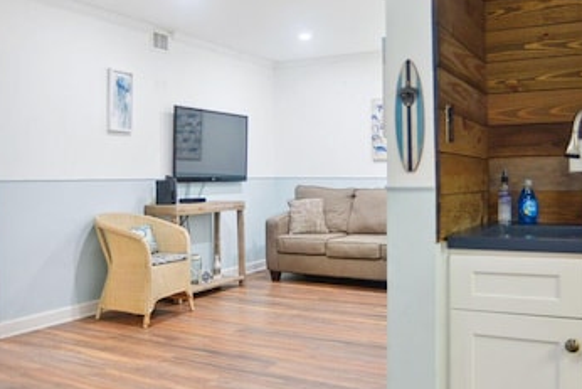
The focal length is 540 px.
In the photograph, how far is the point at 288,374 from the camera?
3022 mm

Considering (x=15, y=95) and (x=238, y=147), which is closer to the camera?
(x=15, y=95)

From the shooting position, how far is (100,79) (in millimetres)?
4559

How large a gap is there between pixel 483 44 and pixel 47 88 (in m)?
3.35

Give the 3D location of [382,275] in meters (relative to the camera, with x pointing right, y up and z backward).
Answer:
(0.87, -0.75, -5.05)

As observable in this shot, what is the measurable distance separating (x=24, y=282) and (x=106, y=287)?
567mm

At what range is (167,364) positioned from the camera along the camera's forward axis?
3271mm

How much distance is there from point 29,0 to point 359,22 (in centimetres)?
266

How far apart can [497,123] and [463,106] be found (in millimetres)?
364

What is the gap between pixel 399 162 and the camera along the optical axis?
159 cm

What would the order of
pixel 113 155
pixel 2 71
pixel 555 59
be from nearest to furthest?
pixel 555 59 → pixel 2 71 → pixel 113 155

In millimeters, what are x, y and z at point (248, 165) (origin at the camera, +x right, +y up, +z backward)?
(-476, 336, -6260)

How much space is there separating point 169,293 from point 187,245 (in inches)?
17.0

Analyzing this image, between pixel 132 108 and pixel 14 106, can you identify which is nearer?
pixel 14 106

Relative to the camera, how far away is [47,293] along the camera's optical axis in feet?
13.8

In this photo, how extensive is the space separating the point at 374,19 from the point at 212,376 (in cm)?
328

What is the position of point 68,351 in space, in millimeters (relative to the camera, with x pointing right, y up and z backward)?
(-1402, -987, -3607)

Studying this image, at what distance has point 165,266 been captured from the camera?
4.30 m

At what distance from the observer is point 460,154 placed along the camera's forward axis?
177 cm

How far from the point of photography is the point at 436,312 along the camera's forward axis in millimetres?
1570

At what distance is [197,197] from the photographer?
5.55 metres

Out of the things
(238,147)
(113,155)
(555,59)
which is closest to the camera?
(555,59)
